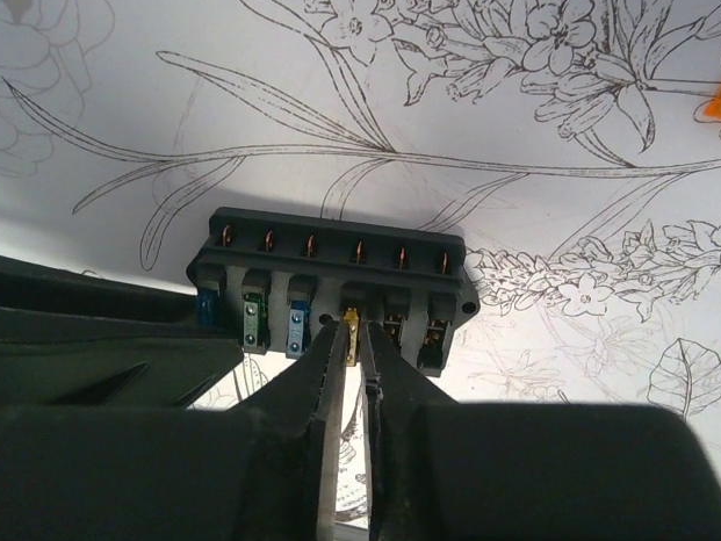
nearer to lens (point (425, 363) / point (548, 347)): point (425, 363)
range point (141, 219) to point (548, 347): 17 centimetres
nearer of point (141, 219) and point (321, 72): point (321, 72)
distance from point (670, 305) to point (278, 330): 15 centimetres
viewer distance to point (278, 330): 16 centimetres
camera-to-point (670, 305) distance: 18 centimetres
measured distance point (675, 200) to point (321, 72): 13 centimetres
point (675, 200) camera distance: 16 centimetres
